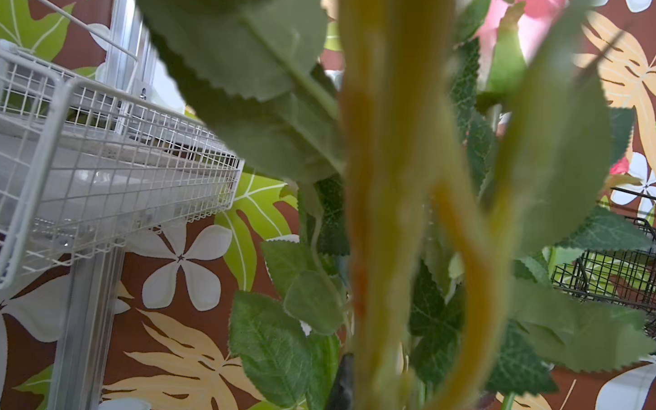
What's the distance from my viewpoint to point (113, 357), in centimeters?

45.0 cm

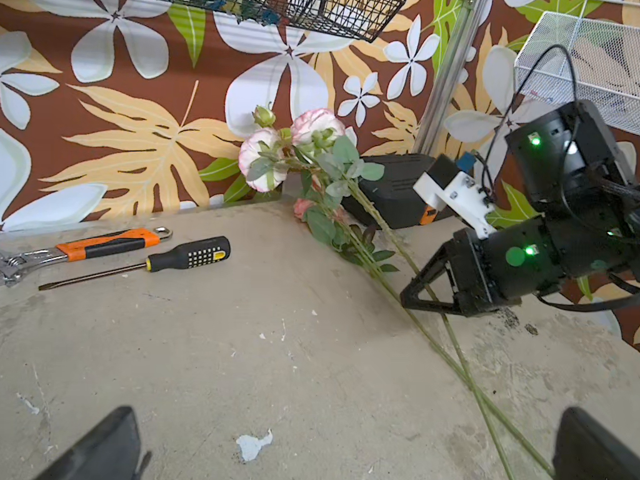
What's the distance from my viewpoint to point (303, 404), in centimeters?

40.5 cm

